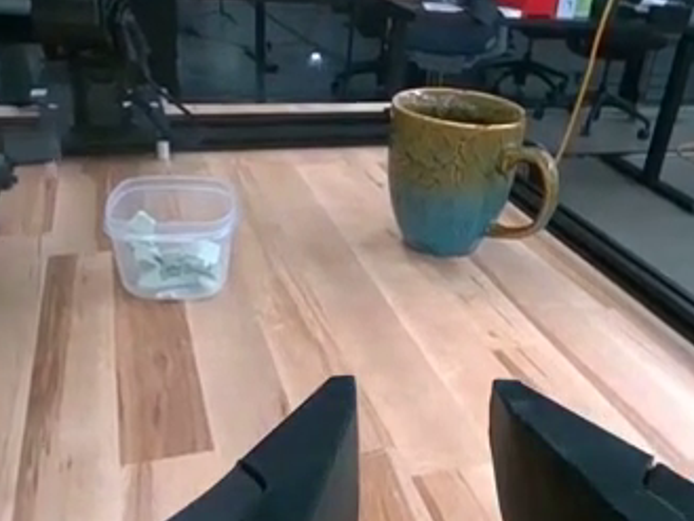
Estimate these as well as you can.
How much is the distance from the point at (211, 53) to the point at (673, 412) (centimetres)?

385.8 cm.

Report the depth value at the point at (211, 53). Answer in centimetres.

391.1 cm.

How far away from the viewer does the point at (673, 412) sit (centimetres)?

38.3 cm.

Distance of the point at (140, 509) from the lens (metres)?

0.297 m.

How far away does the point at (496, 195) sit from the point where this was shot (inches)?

20.0 in.

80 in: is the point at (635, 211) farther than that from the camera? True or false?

True.

